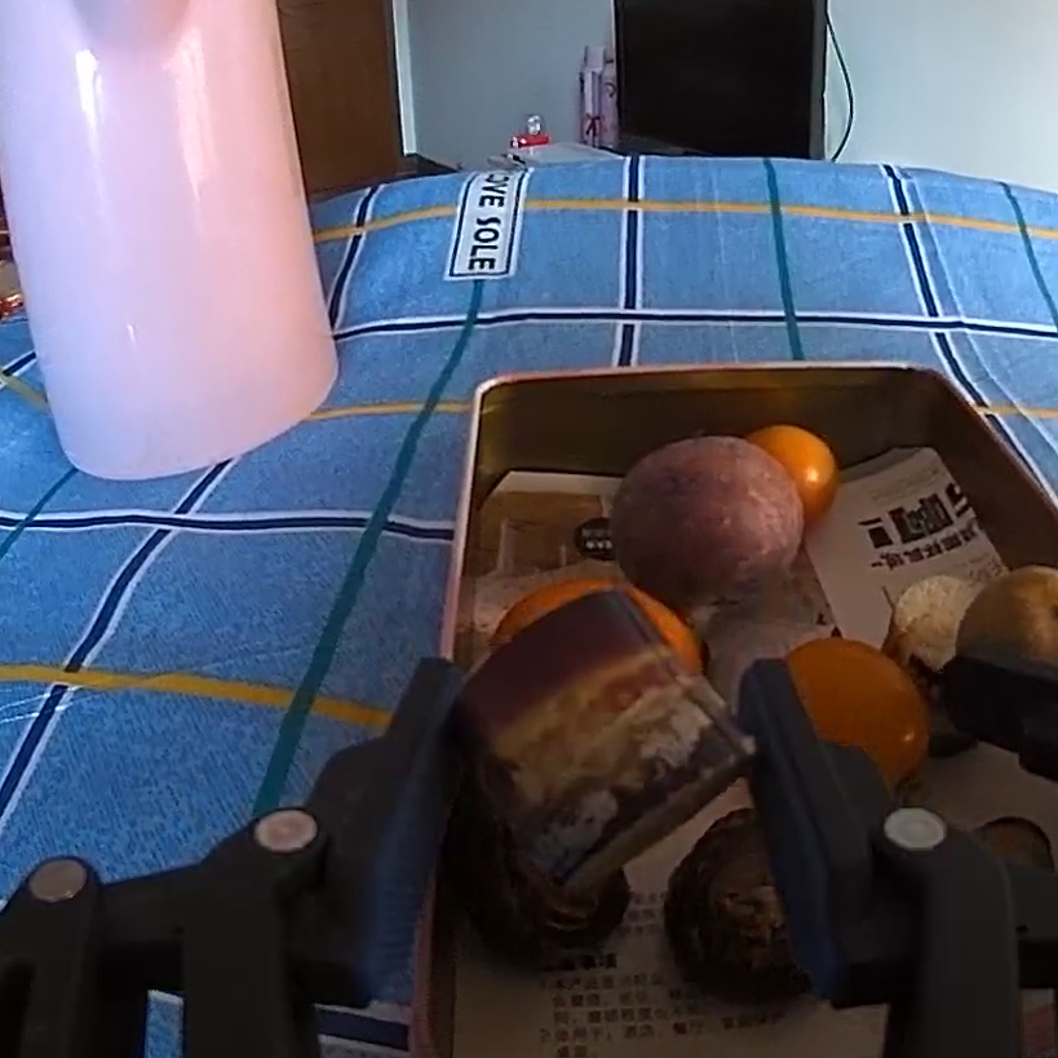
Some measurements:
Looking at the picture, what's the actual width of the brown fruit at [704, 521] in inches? about 1.9 inches
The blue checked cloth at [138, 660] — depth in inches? about 7.5 inches
